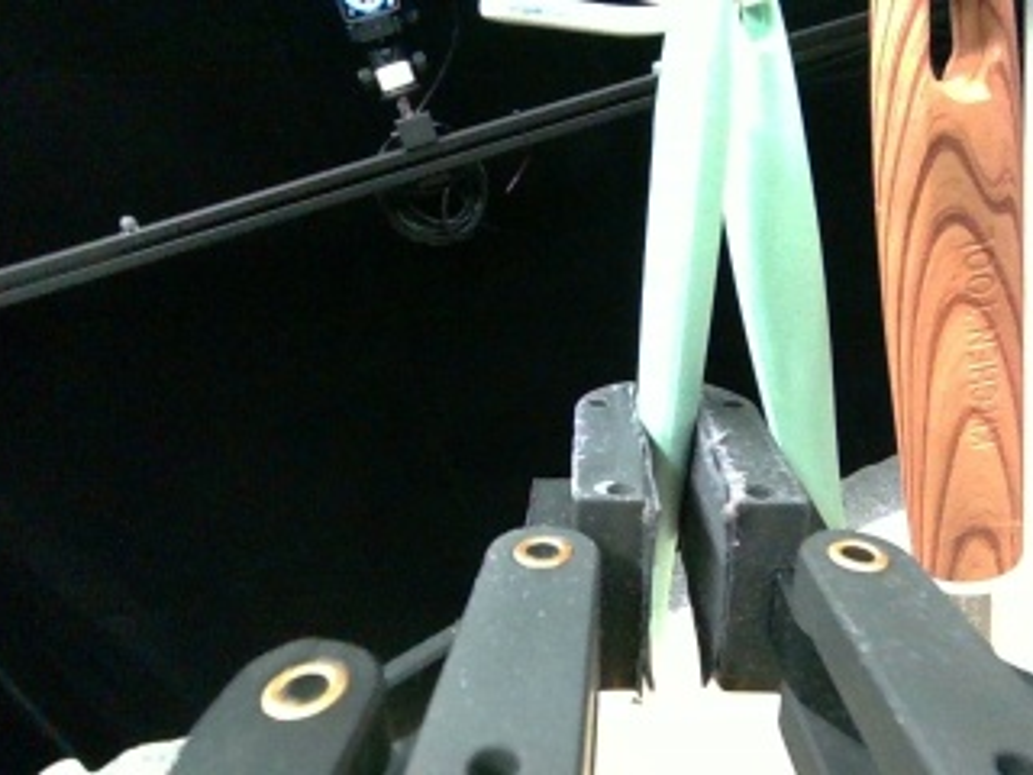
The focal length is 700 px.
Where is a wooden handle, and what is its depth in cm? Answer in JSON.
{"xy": [947, 276], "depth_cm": 11.2}
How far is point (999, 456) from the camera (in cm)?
12.4
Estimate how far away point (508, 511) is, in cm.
115.7
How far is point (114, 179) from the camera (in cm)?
82.0
